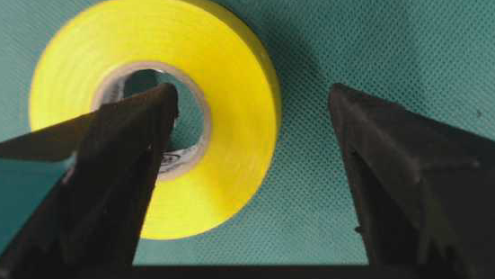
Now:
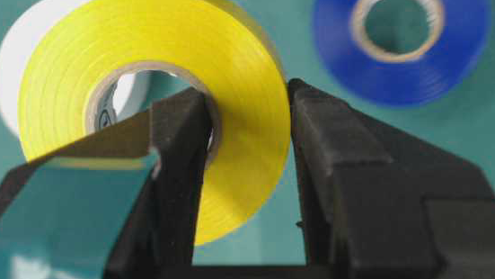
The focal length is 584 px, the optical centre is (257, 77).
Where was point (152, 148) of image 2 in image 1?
on the gripper
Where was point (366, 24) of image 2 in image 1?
out of view
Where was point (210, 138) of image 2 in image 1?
moved
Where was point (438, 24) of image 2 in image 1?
out of view
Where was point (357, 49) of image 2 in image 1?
out of view
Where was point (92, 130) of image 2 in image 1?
moved
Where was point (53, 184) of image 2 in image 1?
on the gripper
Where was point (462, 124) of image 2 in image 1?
out of view
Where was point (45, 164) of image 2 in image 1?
on the gripper
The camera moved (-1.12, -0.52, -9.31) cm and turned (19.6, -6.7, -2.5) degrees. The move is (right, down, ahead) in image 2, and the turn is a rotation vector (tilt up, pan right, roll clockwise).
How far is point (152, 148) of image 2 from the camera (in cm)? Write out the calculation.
In image 1: it moves with the camera, so can't triangulate
Depth by eye: about 9.9 cm
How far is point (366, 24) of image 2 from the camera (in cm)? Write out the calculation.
In image 1: out of view, so can't triangulate
Depth by eye: about 26.9 cm
